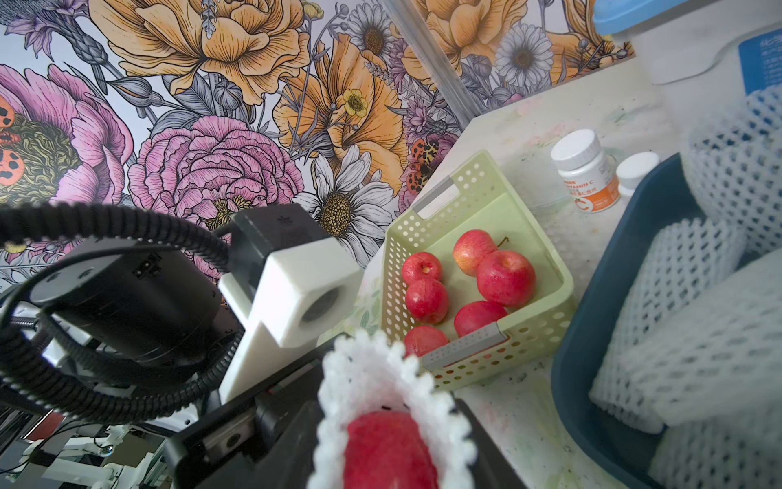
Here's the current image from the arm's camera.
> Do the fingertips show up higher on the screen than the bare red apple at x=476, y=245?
No.
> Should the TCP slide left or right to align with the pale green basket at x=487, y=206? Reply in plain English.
The answer is right.
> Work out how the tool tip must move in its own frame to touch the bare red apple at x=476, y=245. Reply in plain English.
Measured from the fingertips in the gripper frame, the bare red apple at x=476, y=245 lies 11.4 centimetres to the right, 5.5 centimetres down and 25.0 centimetres forward.
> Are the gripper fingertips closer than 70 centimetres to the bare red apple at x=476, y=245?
Yes
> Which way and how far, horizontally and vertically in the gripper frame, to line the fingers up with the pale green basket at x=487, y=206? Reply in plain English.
Go 17.1 centimetres to the right and 4.9 centimetres down.
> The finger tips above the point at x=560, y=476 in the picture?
Yes.
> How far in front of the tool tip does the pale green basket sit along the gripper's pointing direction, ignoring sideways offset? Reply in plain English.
Still 38.6 centimetres.
